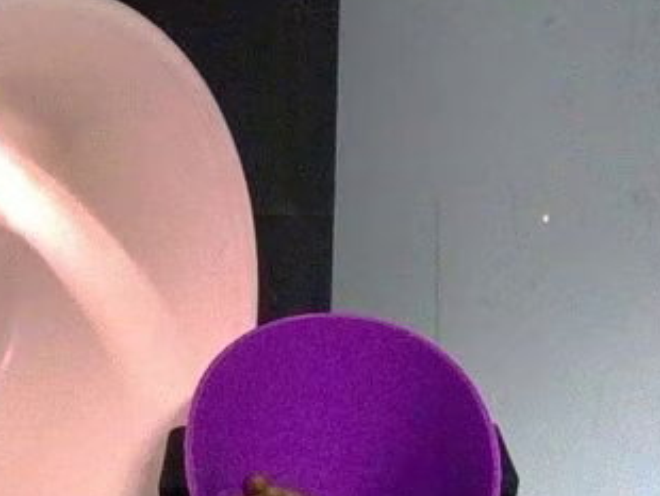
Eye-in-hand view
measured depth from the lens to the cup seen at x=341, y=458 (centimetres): 17.4
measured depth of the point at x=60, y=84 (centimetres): 19.2
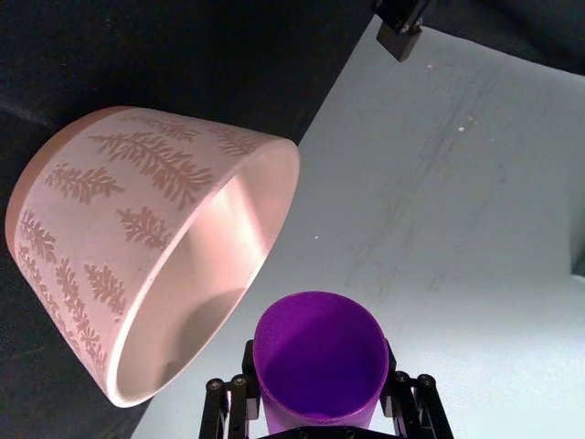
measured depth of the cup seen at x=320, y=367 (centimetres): 16.6
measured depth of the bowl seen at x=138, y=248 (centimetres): 10.8
